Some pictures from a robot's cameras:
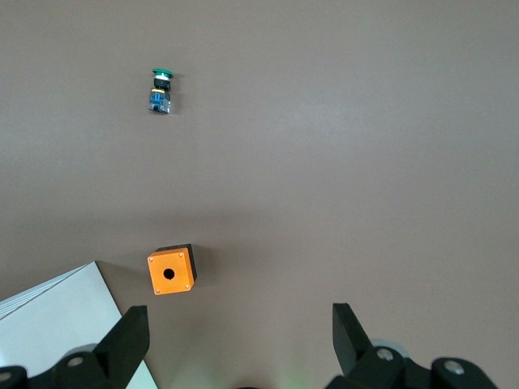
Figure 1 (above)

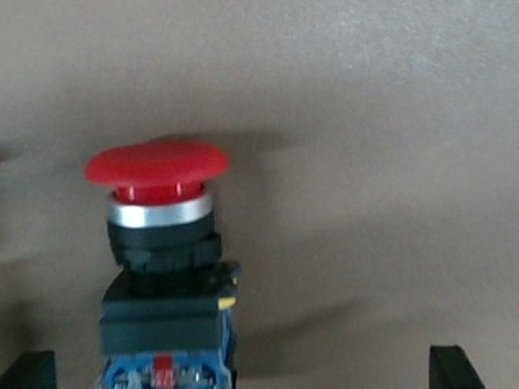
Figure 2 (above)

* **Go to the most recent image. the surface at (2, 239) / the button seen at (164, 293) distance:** 6 cm
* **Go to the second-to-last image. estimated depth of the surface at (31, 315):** 46 cm
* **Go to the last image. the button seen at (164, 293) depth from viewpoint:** 18 cm
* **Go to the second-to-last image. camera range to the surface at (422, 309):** 67 cm
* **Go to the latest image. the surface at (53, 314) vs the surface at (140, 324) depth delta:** 3 cm
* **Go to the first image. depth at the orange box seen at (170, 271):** 62 cm
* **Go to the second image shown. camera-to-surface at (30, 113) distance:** 20 cm
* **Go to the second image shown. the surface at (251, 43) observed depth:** 19 cm
